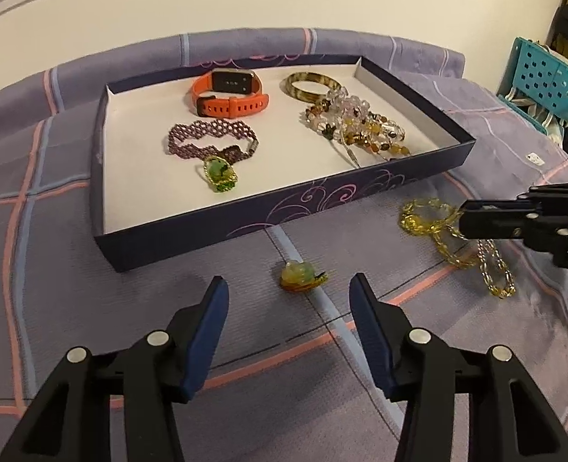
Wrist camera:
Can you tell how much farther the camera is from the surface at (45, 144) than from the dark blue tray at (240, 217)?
3.9 cm
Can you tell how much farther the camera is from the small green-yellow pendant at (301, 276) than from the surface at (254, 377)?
2.7 cm
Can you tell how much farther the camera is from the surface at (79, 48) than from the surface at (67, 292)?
10.0 cm
